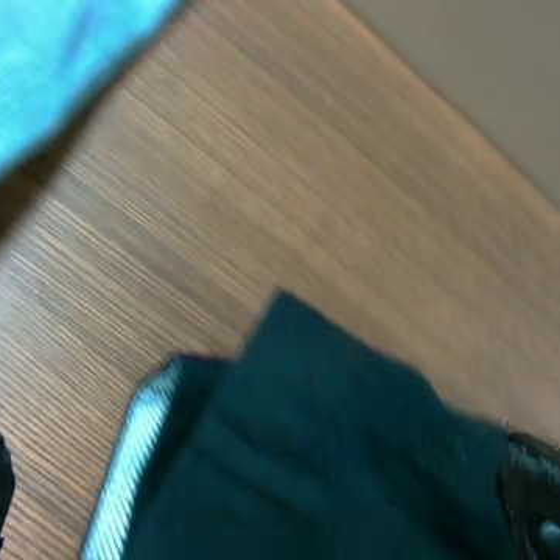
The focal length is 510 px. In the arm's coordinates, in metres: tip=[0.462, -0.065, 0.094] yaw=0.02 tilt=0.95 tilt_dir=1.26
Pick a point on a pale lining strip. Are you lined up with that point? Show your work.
Pale lining strip: pixel (128, 465)
Where the gripper would land if lowered vertically: (139, 480)
Error right in the picture ≈ -0.005 m
Error up in the picture ≈ 0.005 m
Picture right, in the arm's axes = (cos(yaw), sin(yaw)) = (cos(0.02), sin(0.02)) = (1.000, 0.020)
Picture up, in the arm's axes = (-sin(yaw), cos(yaw)) = (-0.020, 1.000)
Move = error right × picture right + error up × picture up = -0.005 × (1.000, 0.020) + 0.005 × (-0.020, 1.000) = (-0.005, 0.005) m
New position = tip + move = (0.462, -0.065) + (-0.005, 0.005) = (0.457, -0.060) m
Distance to move = √((-0.005)² + 0.005²) = 0.007 m
Lined up (within 0.02 m)? 0.007 < 0.02, so yes
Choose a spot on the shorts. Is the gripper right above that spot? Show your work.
Shorts: pixel (338, 451)
Where the gripper would land if lowered vertically: (139, 480)
Error right in the picture ≈ 0.085 m
Error up in the picture ≈ 0.014 m
Picture right, in the arm's axes = (cos(yaw), sin(yaw)) = (cos(0.02), sin(0.02)) = (1.000, 0.020)
Picture up, in the arm's axes = (-sin(yaw), cos(yaw)) = (-0.020, 1.000)
Move = error right × picture right + error up × picture up = 0.085 × (1.000, 0.020) + 0.014 × (-0.020, 1.000) = (0.085, 0.016) m
New position = tip + move = (0.462, -0.065) + (0.085, 0.016) = (0.547, -0.049) m
Distance to move = √(0.085² + 0.016²) = 0.086 m
Lined up (within 0.02 m)? 0.086 ≥ 0.02, so no
